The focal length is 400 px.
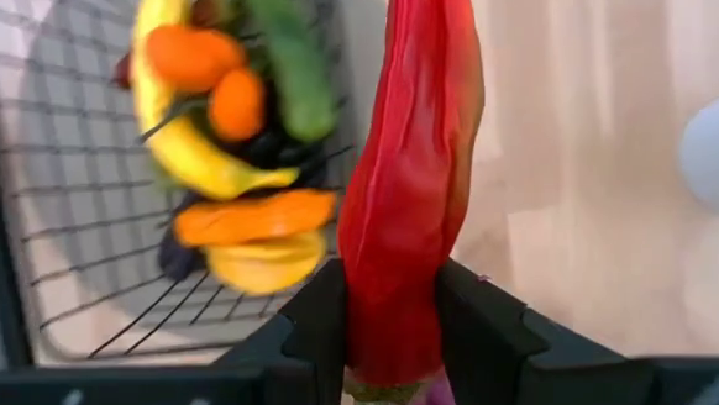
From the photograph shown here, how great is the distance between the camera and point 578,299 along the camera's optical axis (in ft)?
1.169

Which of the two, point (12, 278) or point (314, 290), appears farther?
point (12, 278)

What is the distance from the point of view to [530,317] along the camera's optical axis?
0.070 meters

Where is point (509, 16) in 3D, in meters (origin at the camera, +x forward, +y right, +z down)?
(0.342, 0.129, -0.159)

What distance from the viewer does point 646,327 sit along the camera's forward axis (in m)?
0.354

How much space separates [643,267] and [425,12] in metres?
0.368

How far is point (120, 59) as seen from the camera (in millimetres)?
364

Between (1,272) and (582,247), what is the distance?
556mm

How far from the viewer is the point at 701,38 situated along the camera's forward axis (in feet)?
1.089

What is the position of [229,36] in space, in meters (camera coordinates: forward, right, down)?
(0.314, -0.103, -0.132)

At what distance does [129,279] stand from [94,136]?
143mm

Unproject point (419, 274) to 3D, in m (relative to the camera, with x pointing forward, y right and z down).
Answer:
(0.091, 0.014, 0.017)

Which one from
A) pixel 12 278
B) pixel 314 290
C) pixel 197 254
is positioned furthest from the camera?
pixel 12 278

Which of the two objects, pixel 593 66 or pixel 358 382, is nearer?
pixel 358 382

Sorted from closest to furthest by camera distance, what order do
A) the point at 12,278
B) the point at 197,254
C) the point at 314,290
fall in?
the point at 314,290, the point at 197,254, the point at 12,278

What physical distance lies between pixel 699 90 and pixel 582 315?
0.216 m

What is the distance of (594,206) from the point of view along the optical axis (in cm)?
34.9

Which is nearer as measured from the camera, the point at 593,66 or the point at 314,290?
the point at 314,290

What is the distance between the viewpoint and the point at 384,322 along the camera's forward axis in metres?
0.090

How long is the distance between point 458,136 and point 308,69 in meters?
0.190

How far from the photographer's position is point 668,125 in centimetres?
33.9

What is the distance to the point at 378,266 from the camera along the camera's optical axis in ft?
0.292

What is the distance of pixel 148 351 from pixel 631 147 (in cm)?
49.3
